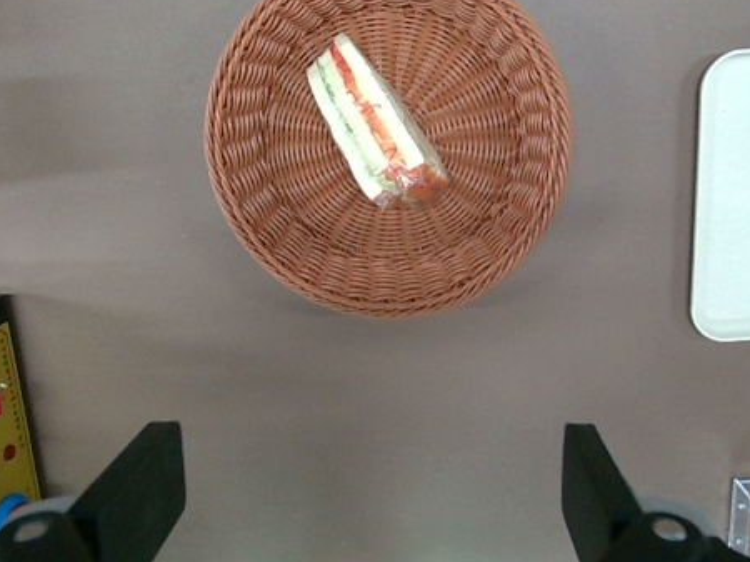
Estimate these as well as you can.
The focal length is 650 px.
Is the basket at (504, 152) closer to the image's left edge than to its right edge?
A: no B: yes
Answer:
A
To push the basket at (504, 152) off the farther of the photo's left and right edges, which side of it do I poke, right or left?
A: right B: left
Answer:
A
